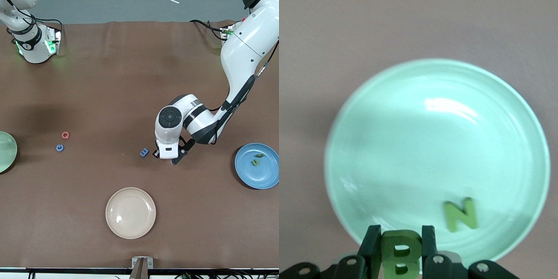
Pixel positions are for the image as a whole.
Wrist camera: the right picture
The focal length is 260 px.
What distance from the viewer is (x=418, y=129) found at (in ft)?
0.808

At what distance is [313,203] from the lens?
0.873ft

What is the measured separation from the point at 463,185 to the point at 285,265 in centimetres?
21.3

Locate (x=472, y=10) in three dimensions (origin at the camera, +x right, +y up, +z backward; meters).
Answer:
(0.048, 0.114, -0.232)

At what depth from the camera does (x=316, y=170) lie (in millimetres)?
261

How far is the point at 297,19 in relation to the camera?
242mm

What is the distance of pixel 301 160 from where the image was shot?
260 mm

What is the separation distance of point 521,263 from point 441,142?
5.95 inches

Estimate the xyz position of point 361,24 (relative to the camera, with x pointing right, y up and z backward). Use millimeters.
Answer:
(-52, 106, -240)

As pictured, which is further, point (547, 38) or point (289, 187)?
point (289, 187)

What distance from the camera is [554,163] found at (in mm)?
245

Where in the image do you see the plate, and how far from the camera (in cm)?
(423, 144), 24.8 cm

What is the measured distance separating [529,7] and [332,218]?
10.86 inches

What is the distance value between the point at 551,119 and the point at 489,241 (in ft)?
0.422

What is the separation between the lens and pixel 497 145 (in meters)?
0.243

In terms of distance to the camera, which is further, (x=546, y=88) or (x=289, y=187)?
(x=289, y=187)

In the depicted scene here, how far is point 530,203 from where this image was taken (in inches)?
9.19

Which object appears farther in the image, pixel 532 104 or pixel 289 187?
pixel 289 187
